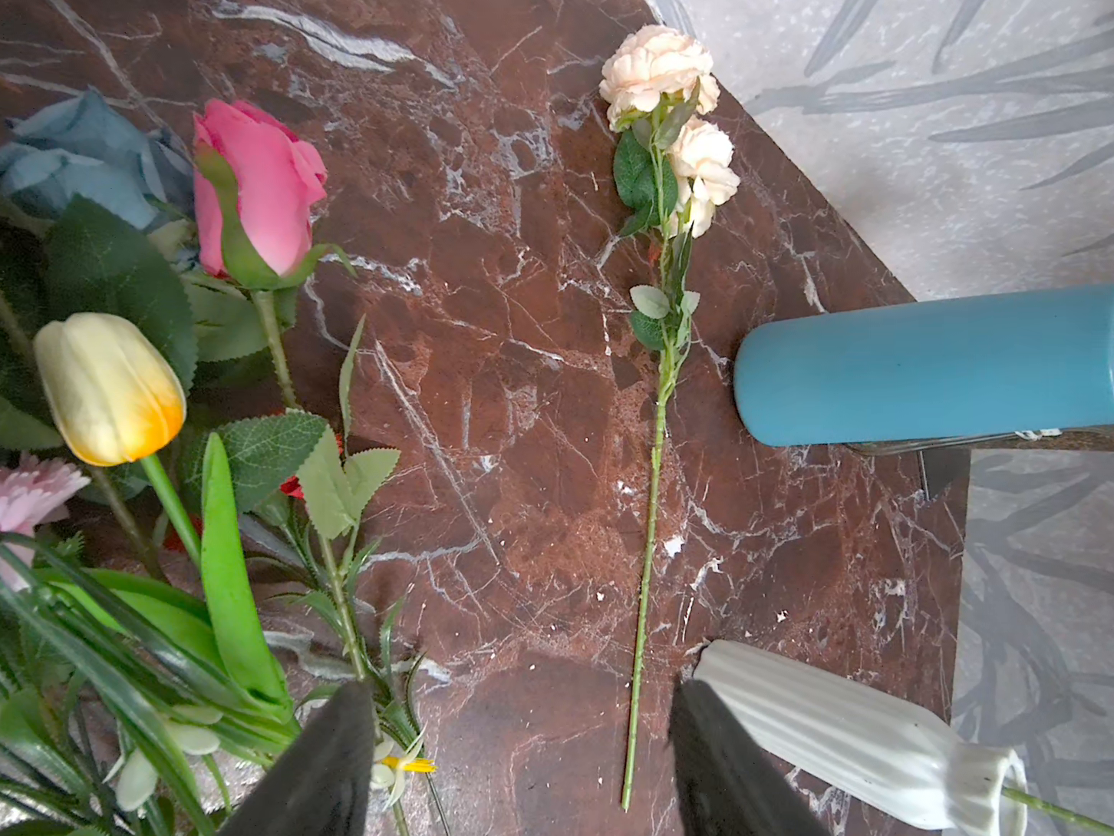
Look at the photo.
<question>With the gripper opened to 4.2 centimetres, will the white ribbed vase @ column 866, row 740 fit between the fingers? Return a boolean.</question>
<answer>false</answer>
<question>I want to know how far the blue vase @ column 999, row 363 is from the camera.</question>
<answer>Approximately 29.6 centimetres.</answer>
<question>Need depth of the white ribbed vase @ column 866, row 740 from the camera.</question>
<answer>It's about 30.0 centimetres away.</answer>
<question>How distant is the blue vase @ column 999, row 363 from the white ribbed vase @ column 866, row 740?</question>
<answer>Around 21.9 centimetres.</answer>
